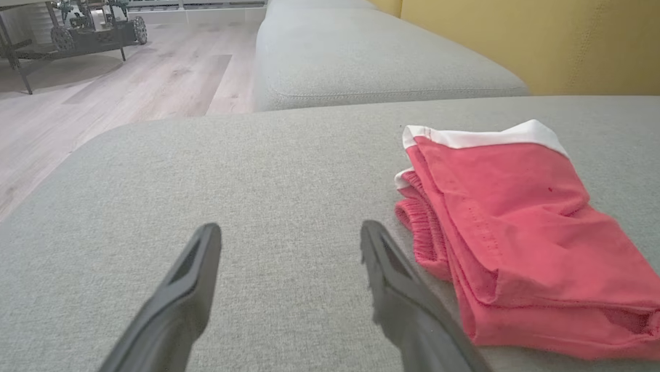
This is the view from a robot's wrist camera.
the folded garment seen at [521, 230] z distance from camera - 0.7 feet
pixel [142, 44] depth from viewpoint - 8.8 feet
pixel [139, 38]-pixel [179, 193] closer to camera - Pixel [179, 193]
pixel [245, 158] observed depth - 1.2 feet
pixel [552, 82] vs pixel [137, 65] farther - Pixel [137, 65]
depth to pixel [106, 8] - 8.2 feet
point-to-point distance the folded garment seen at [521, 230]–pixel [106, 8] - 10.6 feet
